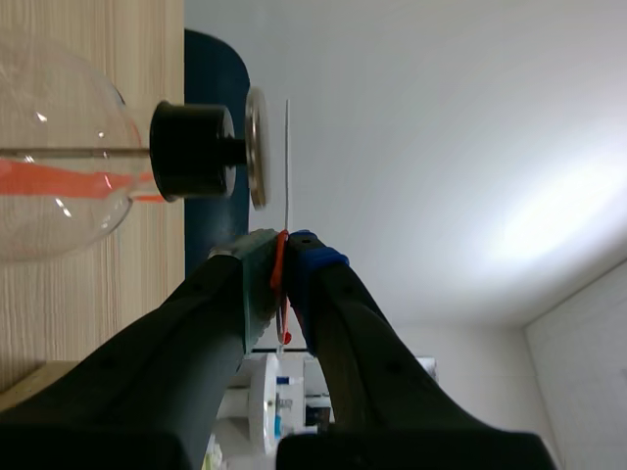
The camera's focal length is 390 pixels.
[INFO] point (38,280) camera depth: 251 millimetres
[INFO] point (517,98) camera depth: 1084 millimetres
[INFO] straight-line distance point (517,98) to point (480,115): 106 millimetres
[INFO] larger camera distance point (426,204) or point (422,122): point (426,204)
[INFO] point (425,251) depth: 1764 millimetres
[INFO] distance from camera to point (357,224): 1602 millimetres
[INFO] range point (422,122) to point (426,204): 408 millimetres
